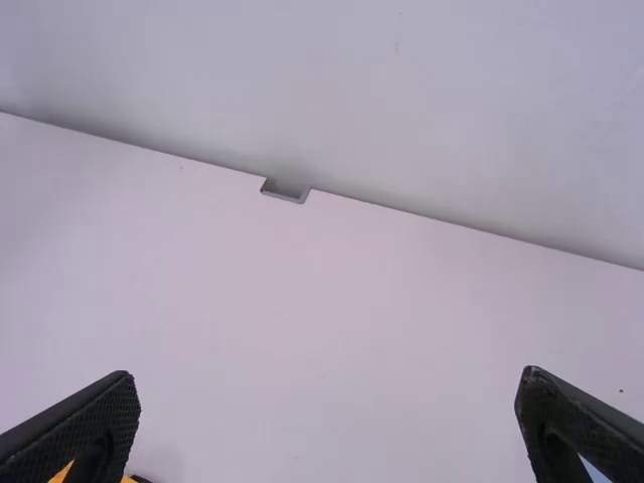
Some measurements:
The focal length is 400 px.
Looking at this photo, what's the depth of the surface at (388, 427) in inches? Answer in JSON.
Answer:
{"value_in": 14.2}
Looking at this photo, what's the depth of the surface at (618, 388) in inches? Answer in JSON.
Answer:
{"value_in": 15.1}
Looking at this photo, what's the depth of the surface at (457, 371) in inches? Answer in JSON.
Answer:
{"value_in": 15.4}
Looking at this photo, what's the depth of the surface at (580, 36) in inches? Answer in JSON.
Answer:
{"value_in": 13.1}
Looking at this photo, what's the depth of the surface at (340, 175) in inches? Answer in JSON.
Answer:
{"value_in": 21.2}
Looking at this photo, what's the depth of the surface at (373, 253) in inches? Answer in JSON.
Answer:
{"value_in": 18.9}
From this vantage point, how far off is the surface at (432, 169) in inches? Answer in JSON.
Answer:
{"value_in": 19.1}
